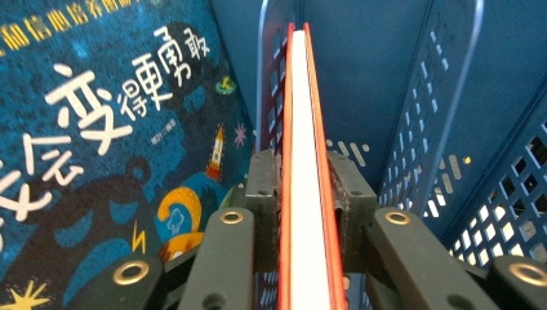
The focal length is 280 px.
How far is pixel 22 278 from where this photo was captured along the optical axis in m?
0.104

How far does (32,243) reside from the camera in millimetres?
106

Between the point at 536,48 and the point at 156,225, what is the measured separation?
250mm

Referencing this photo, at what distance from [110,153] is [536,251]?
0.254 meters

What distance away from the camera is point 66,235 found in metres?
0.117

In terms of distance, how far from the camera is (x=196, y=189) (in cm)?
19.5

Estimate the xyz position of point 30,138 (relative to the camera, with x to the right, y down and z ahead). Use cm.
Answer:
(-9.0, -0.6, 10.4)

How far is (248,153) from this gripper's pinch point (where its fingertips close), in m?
0.155

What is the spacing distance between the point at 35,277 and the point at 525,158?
28.0cm

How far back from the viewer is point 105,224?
13.3 centimetres

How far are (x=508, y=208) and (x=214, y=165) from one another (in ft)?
0.710

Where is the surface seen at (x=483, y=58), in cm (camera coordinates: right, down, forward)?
(13.6, -6.2, 17.9)

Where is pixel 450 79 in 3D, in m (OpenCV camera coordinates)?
(0.075, -0.032, 0.118)

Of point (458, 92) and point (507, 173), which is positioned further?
point (507, 173)

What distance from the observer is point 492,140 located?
0.701 feet

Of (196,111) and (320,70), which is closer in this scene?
(196,111)

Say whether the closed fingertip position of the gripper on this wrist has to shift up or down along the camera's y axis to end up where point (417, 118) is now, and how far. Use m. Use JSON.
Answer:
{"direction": "up", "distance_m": 0.028}

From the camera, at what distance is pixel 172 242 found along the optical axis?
0.576 feet

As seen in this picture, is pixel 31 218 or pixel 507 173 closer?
pixel 31 218

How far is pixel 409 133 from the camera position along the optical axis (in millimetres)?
180

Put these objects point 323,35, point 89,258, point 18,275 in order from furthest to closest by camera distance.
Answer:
point 323,35 > point 89,258 > point 18,275

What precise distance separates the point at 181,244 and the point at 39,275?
0.082 metres

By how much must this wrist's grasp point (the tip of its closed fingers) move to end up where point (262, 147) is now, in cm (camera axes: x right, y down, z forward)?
(-1.4, -1.0, 2.2)

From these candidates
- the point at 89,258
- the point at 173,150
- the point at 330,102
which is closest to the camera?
the point at 89,258

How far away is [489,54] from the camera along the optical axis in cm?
17.7

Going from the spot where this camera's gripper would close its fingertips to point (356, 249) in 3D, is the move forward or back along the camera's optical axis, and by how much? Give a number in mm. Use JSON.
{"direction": "back", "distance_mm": 35}
